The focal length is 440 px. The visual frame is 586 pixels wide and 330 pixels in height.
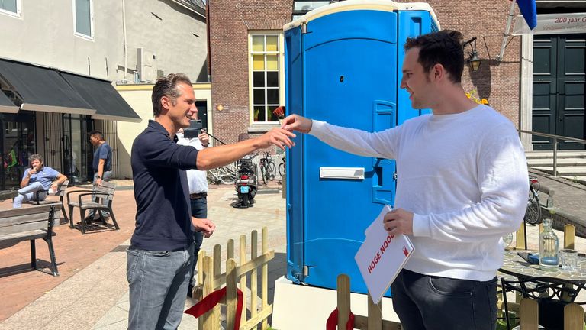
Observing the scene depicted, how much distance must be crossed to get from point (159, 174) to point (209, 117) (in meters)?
16.1

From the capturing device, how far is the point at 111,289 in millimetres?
5324

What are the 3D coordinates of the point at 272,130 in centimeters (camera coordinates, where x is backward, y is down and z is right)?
(-246, -19, -11)

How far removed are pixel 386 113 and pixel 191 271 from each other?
81.7 inches

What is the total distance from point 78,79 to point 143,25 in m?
5.81

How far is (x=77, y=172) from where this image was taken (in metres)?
17.5

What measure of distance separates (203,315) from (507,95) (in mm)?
17150

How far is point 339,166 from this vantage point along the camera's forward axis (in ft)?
13.0

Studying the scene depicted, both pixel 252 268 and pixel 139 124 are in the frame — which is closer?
pixel 252 268

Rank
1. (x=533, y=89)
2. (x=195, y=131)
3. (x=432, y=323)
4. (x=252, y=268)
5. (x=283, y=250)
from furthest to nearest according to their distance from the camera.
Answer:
(x=533, y=89) → (x=283, y=250) → (x=195, y=131) → (x=252, y=268) → (x=432, y=323)

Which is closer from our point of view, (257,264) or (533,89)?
(257,264)

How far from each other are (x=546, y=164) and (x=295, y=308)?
41.8ft

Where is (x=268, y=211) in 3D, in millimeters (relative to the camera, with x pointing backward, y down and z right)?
(-10797, 1131, -589)

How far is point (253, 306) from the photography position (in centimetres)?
393

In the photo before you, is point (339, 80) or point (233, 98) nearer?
point (339, 80)

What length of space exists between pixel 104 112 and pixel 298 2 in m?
8.77

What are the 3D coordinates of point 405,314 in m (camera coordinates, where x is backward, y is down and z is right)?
(-2.00, 0.68, 0.51)

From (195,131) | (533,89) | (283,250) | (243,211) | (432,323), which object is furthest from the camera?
(533,89)

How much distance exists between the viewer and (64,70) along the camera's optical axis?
52.3ft

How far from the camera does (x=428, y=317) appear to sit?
1.82m

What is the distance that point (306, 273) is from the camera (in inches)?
162

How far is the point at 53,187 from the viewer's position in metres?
9.23

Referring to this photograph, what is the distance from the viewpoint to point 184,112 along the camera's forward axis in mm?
2680
